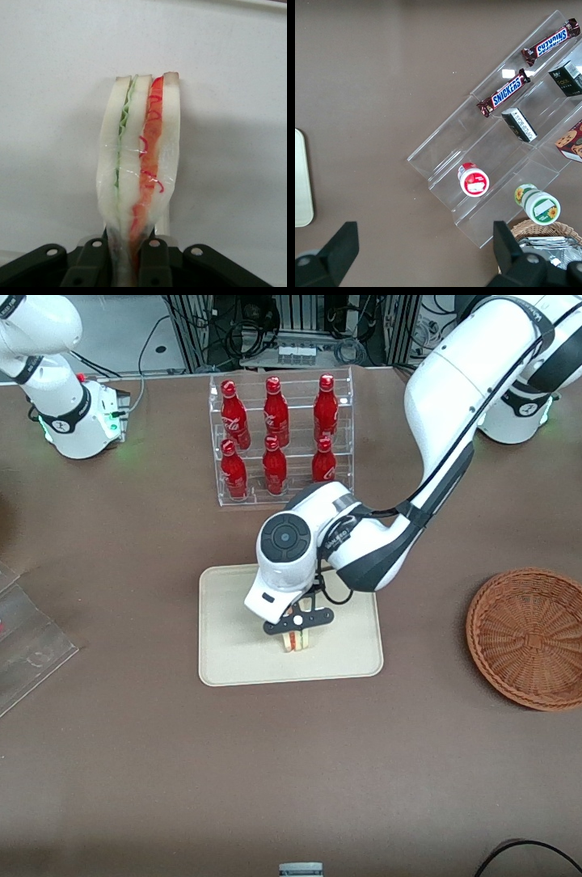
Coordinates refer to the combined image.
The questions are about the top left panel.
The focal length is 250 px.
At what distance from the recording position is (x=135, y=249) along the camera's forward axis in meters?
0.121

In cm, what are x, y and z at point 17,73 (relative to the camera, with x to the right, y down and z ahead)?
(-10.1, -5.6, 20.6)

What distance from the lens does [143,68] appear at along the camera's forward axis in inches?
7.87

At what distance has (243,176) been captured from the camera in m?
0.221

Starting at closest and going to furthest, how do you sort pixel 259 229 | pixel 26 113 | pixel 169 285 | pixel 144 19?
pixel 169 285 → pixel 144 19 → pixel 26 113 → pixel 259 229

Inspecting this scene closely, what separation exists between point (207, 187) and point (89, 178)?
10.6cm

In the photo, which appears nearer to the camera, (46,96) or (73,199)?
(46,96)

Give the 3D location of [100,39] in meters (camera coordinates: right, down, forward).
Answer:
(-0.033, -0.080, 0.196)

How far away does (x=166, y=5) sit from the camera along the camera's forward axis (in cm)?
18.6

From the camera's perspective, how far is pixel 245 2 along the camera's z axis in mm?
182

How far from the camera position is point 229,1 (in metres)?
0.183

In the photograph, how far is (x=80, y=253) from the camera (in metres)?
0.112

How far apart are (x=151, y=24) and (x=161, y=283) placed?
17.4 cm

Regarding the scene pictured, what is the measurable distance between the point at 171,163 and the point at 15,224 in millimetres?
188

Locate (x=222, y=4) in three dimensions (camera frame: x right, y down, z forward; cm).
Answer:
(5.8, -10.3, 18.4)

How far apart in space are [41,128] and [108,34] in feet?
0.313

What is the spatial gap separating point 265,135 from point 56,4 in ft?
0.641

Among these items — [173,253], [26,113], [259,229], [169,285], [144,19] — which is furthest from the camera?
[259,229]

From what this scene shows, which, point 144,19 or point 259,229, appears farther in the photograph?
point 259,229

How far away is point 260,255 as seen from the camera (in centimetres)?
24.3

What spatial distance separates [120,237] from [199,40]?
0.153 meters

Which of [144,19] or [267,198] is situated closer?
[144,19]

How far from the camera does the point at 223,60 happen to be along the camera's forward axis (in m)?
0.195
